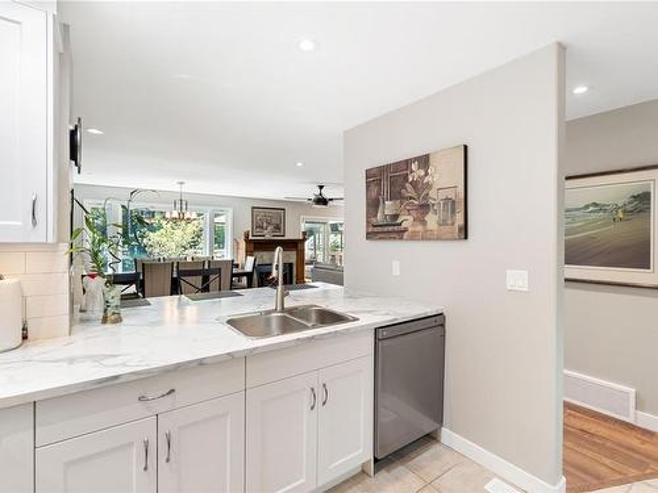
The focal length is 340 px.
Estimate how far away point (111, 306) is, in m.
1.723
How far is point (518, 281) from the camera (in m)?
1.843
